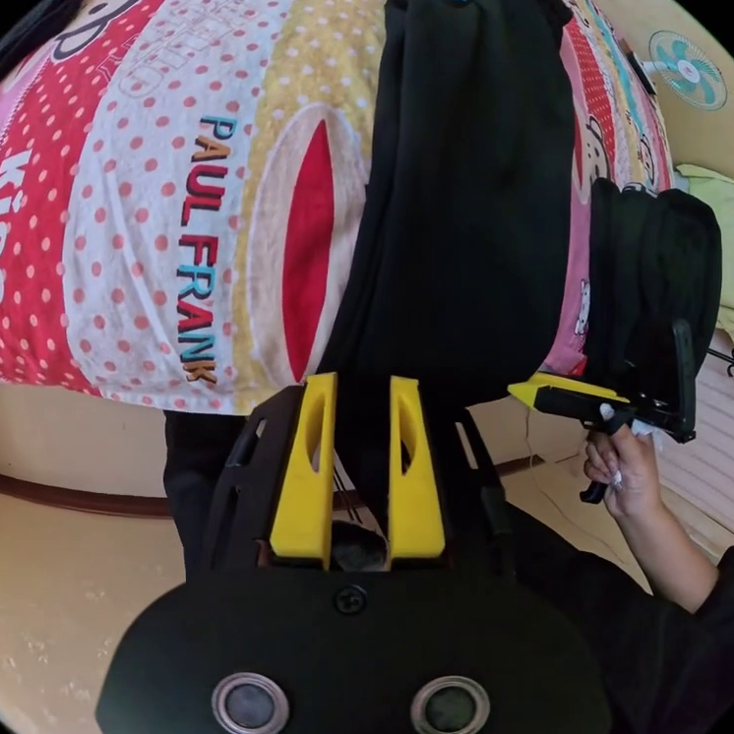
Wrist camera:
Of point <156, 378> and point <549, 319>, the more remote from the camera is point <549, 319>.
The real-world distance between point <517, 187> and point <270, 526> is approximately 29 cm.
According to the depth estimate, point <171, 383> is 16 cm from the camera.
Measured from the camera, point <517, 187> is 20 cm away.
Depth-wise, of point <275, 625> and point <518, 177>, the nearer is point <275, 625>.
